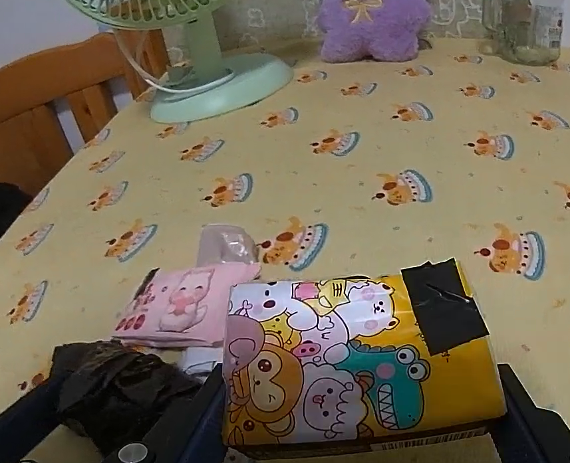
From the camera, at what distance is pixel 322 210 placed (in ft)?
0.786

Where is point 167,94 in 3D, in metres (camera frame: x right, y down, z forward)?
(-0.138, -0.155, 0.437)

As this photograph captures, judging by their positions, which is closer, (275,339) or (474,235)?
(275,339)

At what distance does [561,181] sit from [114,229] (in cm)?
30.5

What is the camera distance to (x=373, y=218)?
0.224 metres

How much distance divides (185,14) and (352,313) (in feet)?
1.103

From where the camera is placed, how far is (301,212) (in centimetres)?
24.3

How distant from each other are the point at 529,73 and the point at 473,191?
10.25 inches

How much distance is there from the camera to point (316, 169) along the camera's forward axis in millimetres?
279

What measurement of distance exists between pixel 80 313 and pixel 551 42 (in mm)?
528

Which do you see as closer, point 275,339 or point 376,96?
point 275,339

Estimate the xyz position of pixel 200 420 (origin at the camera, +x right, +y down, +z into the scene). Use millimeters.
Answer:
(-21, 43, 87)

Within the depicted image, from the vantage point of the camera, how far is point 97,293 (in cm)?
22.9

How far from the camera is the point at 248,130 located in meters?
0.355

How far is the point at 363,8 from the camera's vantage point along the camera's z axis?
0.418 m

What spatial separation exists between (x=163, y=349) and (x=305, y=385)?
3.81 inches

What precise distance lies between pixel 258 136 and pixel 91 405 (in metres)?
0.258

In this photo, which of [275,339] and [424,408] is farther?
[275,339]

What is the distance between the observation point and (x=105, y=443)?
5.08 inches

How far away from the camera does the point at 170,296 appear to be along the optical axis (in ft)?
0.586

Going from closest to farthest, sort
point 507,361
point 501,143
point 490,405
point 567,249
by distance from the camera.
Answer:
1. point 490,405
2. point 507,361
3. point 567,249
4. point 501,143

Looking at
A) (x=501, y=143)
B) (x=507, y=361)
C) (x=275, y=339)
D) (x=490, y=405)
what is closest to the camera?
(x=490, y=405)

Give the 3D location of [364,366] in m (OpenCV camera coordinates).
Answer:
(0.019, 0.034, 0.097)
